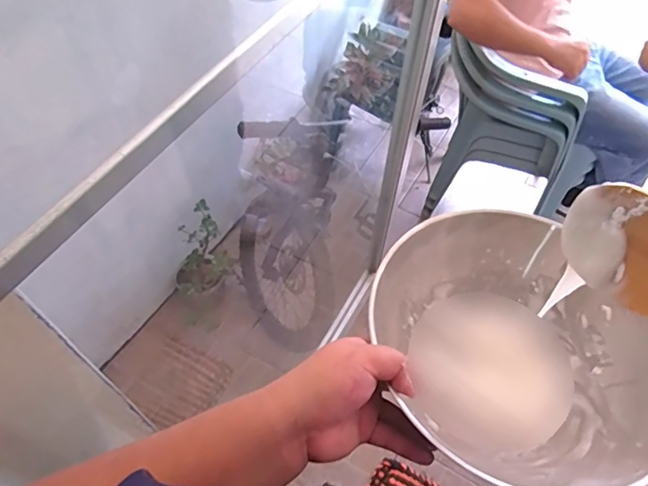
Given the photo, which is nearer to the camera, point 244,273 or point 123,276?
point 123,276

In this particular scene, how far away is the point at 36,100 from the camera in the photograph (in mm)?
992

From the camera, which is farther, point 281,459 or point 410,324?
point 410,324

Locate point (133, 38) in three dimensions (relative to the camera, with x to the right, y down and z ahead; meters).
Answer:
(-0.409, -0.439, 1.067)

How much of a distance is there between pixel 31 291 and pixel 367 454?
987mm

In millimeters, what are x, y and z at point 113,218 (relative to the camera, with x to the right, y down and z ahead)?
(-540, -62, 1272)

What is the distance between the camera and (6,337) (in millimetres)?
399

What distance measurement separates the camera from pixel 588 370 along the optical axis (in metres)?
0.45

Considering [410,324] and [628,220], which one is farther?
[410,324]

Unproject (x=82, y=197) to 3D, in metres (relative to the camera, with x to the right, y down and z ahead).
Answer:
(-0.183, -0.035, 0.376)

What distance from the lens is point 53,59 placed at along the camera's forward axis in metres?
0.96

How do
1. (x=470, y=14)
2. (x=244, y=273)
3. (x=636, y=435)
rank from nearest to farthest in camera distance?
(x=636, y=435) → (x=470, y=14) → (x=244, y=273)

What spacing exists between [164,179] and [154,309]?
0.48m

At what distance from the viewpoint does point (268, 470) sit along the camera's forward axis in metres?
0.32

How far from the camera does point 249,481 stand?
0.32 m

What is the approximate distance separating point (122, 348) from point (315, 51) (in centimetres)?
122.4

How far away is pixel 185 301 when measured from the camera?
1583 mm

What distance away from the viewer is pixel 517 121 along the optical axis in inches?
56.56

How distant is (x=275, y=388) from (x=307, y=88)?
1.76 metres

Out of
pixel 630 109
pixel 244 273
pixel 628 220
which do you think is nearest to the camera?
pixel 628 220

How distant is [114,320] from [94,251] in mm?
294

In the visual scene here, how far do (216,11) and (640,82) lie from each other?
4.056ft

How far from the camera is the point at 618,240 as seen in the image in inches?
12.83
